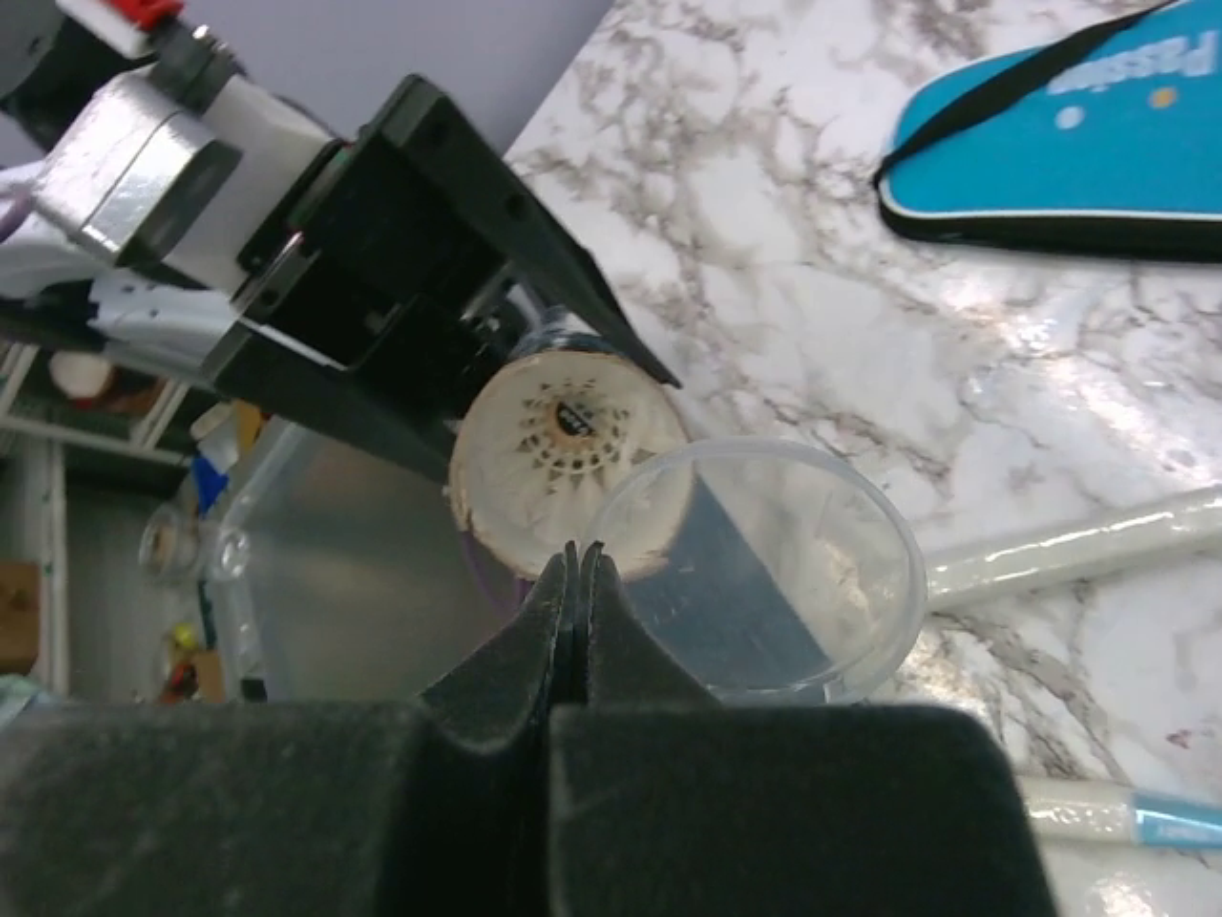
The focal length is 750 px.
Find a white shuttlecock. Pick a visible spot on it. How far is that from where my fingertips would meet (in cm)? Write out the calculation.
Where the fingertips would meet: at (585, 562), depth: about 14.9 cm
White shuttlecock: at (562, 421), depth: about 22.4 cm
Ahead = object depth - fingertip depth = 22.4 - 14.9 = 7.5 cm
Right of the fingertips: about -1.0 cm
Down from the fingertips: about -3.2 cm
Straight-line distance = sqrt(ahead^2 + right^2 + down^2) = sqrt(7.5^2 + (-1.0)^2 + (-3.2)^2) = 8.2 cm
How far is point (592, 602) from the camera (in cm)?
11.1
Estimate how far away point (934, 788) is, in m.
0.031
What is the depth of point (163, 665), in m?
2.220
